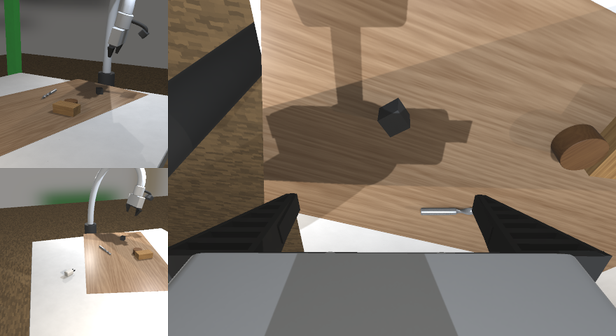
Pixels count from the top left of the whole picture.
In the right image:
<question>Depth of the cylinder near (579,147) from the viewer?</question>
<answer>265 millimeters</answer>
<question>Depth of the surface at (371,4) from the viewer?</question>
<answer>204 millimeters</answer>
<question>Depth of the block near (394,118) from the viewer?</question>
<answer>251 millimeters</answer>
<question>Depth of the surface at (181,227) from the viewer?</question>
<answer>1714 millimeters</answer>
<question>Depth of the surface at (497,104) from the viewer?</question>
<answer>263 millimeters</answer>
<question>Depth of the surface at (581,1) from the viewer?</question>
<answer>196 millimeters</answer>
